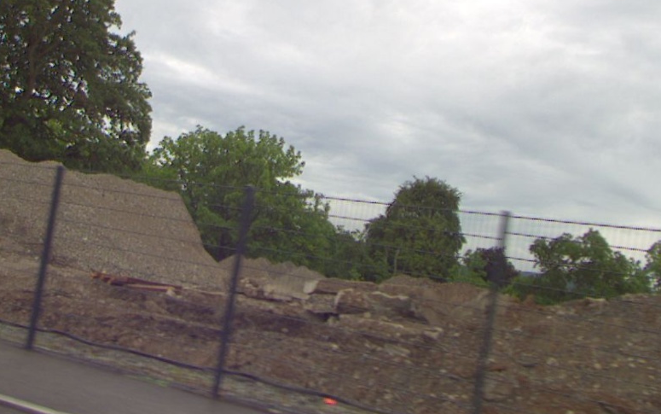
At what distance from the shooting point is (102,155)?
52.3m

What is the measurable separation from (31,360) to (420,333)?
13.2 metres

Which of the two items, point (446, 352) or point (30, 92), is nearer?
point (446, 352)

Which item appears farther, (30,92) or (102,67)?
(30,92)

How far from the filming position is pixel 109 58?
51.8 metres

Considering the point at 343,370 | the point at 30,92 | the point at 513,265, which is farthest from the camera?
the point at 30,92

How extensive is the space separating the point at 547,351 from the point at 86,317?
10.6m

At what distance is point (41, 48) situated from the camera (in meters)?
60.1

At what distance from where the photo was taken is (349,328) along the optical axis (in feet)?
69.7

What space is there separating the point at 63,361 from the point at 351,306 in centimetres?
1302

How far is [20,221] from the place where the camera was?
112 ft

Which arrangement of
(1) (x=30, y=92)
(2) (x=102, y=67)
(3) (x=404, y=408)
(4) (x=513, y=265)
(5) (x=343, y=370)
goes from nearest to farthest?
1. (4) (x=513, y=265)
2. (3) (x=404, y=408)
3. (5) (x=343, y=370)
4. (2) (x=102, y=67)
5. (1) (x=30, y=92)

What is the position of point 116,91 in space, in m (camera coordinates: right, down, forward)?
(-14.03, -7.25, 53.77)

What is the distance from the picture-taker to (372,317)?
21338 millimetres

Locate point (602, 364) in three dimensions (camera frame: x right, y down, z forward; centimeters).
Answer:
(577, 328, 1936)

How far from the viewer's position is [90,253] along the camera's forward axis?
35.4 m

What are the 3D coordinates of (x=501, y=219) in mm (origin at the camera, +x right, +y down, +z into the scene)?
(1410, 107, 7502)

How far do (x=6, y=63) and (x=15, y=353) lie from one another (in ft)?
166

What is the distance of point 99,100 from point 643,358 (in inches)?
1576

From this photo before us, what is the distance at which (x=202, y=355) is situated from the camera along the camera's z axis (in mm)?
15904

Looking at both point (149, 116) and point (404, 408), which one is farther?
point (149, 116)

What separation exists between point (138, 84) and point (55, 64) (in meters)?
7.42

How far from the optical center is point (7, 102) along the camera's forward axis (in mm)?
51025
